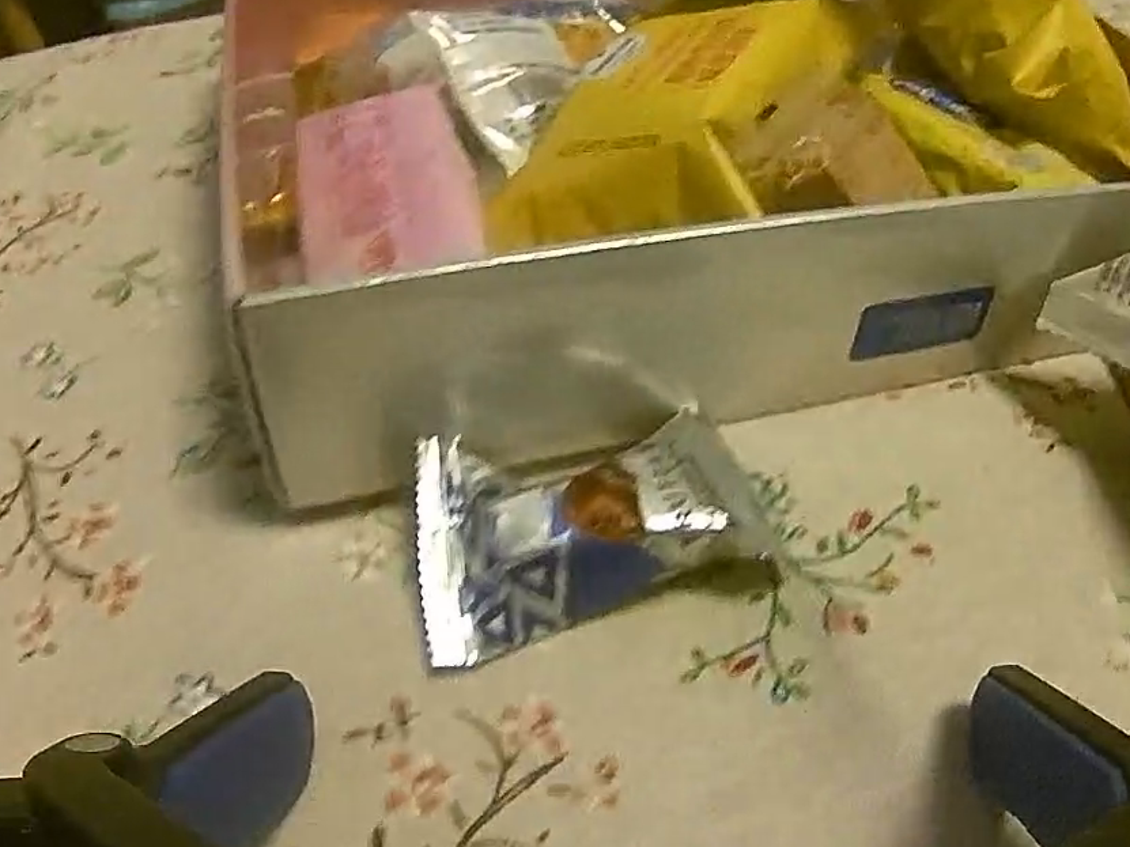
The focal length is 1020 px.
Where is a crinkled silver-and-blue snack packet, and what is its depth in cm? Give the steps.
Pixel: (518, 563)
Opposite edges: (416, 558), (764, 511)
Apparent size = √((764 − 416)² + (558 − 511)²) = 351 px
Physical size ≈ 6.0 cm
Depth = focal length × physical size / apparent size = 1020 × 6.0 / 351 = 17.4 cm
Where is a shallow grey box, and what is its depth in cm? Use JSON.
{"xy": [563, 348], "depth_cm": 17.1}
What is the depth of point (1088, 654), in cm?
16.3
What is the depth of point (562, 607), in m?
0.164
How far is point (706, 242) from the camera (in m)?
0.165
